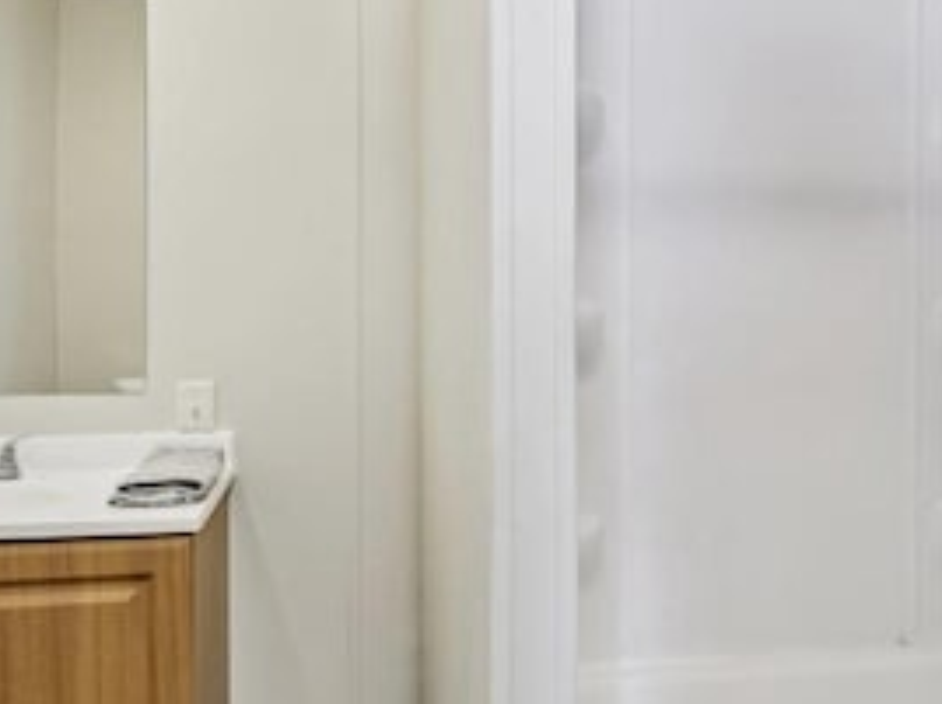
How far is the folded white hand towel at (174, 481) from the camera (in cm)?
179.5
